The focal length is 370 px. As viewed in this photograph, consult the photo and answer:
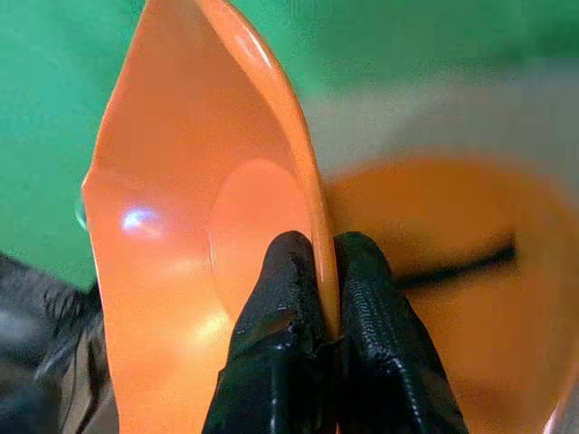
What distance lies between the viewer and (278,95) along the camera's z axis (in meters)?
0.075

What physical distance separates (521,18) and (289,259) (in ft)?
0.653

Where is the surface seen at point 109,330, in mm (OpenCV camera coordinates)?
(-98, 64, 199)

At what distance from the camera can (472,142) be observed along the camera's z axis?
23.2 cm

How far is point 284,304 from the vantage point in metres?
0.064

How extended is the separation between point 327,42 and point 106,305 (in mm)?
254

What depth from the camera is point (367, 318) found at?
6.3 centimetres

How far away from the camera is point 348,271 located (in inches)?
2.87

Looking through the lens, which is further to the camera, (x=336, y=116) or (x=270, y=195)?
(x=336, y=116)

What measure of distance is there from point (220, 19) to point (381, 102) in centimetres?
25.4

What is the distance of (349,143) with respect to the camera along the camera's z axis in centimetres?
31.6

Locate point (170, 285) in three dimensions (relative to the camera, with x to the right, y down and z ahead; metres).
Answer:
(-0.067, 0.041, 0.206)

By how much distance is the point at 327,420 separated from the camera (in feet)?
0.201

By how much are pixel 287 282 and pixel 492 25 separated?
20.9 centimetres

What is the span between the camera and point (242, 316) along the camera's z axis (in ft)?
0.217

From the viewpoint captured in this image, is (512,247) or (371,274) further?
(512,247)

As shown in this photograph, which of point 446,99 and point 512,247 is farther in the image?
point 446,99

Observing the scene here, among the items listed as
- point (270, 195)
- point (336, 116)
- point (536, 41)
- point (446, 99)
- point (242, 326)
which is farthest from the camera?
point (336, 116)

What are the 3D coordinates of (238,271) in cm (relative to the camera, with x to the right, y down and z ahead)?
(-2.5, 2.8, 17.8)

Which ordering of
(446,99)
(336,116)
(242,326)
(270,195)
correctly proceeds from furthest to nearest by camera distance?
(336,116), (446,99), (270,195), (242,326)

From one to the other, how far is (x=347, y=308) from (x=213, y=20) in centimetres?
7.2

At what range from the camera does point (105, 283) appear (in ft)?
0.676

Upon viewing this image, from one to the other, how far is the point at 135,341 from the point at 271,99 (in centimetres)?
17.2
